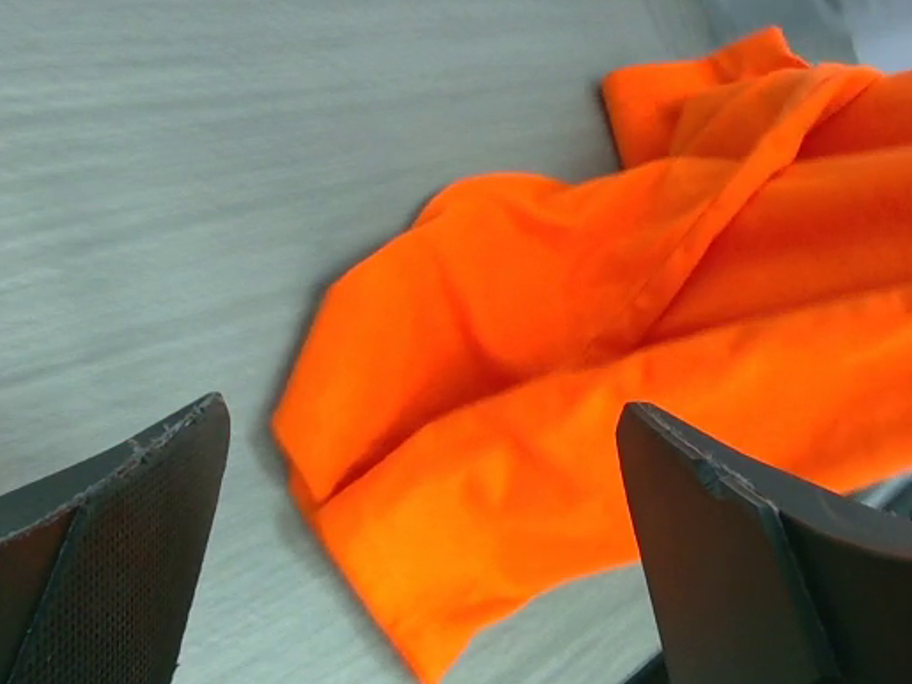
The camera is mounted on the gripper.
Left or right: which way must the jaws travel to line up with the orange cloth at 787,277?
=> My answer: right.
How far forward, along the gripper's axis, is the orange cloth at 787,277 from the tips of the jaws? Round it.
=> 11 centimetres from the fingertips.
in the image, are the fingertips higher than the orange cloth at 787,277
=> No.
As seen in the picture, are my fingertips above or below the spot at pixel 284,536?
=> In the picture, the fingertips are above the spot at pixel 284,536.
